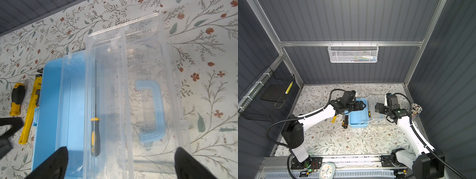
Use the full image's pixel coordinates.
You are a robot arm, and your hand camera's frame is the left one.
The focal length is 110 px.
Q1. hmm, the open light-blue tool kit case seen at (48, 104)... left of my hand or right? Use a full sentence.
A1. Relative to my fingers, the open light-blue tool kit case seen at (48, 104) is on my left.

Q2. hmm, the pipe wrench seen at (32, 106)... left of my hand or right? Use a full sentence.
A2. Relative to my fingers, the pipe wrench seen at (32, 106) is on my left.

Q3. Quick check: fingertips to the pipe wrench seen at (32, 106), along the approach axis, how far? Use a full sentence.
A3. Only counting the approach direction, the pipe wrench seen at (32, 106) is forward of the fingertip plane by 25 centimetres.

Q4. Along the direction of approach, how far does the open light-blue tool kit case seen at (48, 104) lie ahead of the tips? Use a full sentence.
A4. Moving straight along its axis, the tool tip reaches the level of the open light-blue tool kit case seen at (48, 104) after 17 centimetres.

